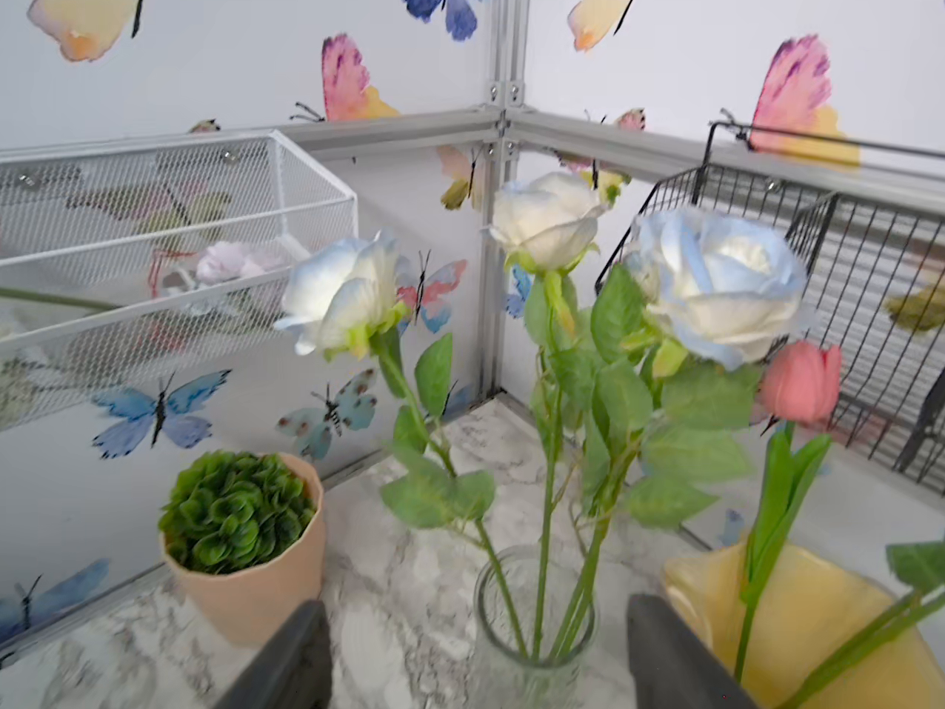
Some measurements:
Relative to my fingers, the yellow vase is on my right.
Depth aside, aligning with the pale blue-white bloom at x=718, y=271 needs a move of 109 mm right and 18 mm up.
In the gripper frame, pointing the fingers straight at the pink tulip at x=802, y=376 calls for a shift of 182 mm right and 47 mm down.
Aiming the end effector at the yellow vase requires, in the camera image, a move down.
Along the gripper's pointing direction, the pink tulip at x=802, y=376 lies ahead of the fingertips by 177 mm.
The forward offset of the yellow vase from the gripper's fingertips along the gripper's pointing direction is 99 mm.
